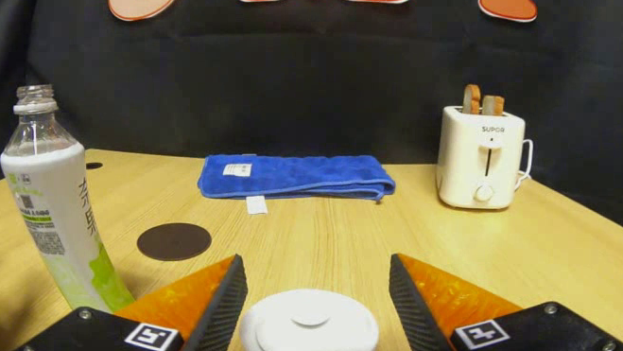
From where the picture was taken, the round dark coaster at pixel (174, 240) is about 36.0 cm away.
The folded blue towel at pixel (294, 174) lies at a distance from the round dark coaster at pixel (174, 240) of about 27.4 cm.
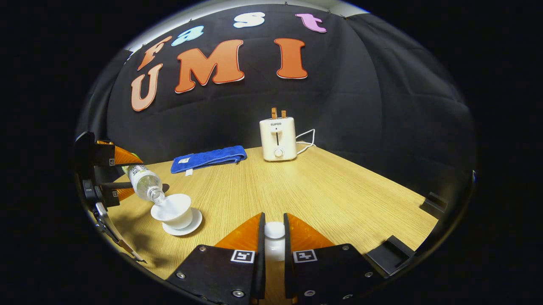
From where the picture was taken, the spot at pixel (282, 69) is about 61.7 cm away.
The teacup lid at pixel (275, 243) lies at a distance from the table at pixel (339, 190) of about 25.0 cm.
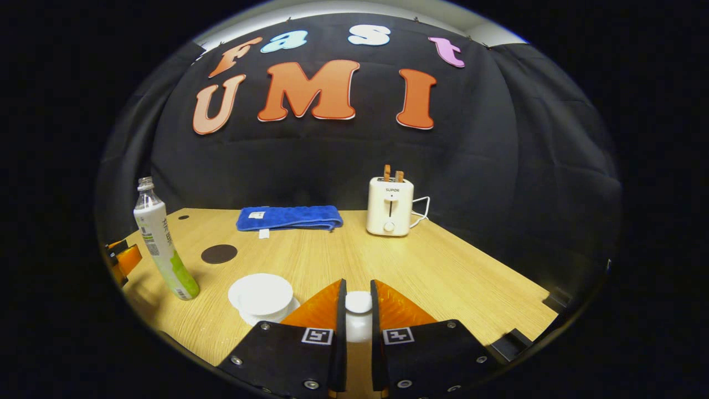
From where the picture was taken, the spot at pixel (487, 187) is about 72.3 cm away.
The spot at pixel (343, 114) lies at a distance from the spot at pixel (286, 117) of about 22.5 cm.
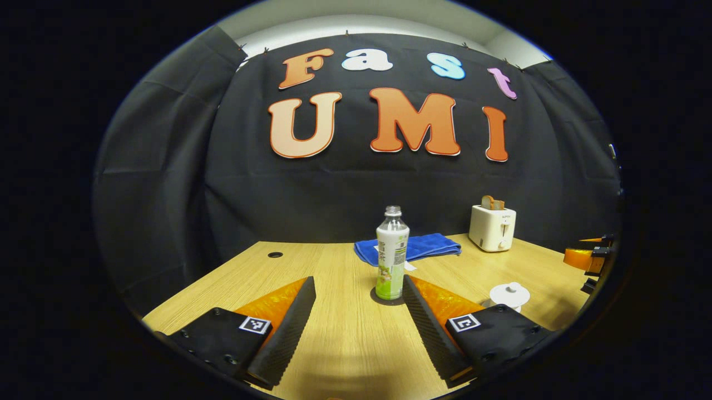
From where the picture was taken, the bottle at pixel (391, 256) is about 31.7 cm away.
The coaster at pixel (393, 302) lies at a distance from the bottle at pixel (391, 256) of about 13.6 cm.
